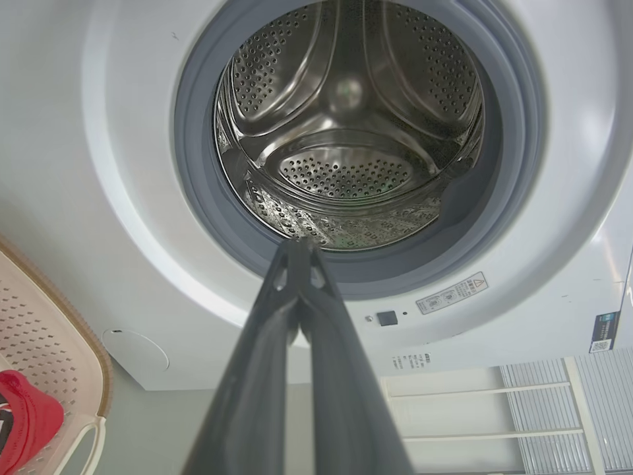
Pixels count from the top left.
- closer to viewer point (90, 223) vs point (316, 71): point (90, 223)
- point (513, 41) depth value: 24 centimeters
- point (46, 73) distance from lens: 27 centimeters
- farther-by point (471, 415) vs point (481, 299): 157 centimeters
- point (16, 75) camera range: 28 centimeters
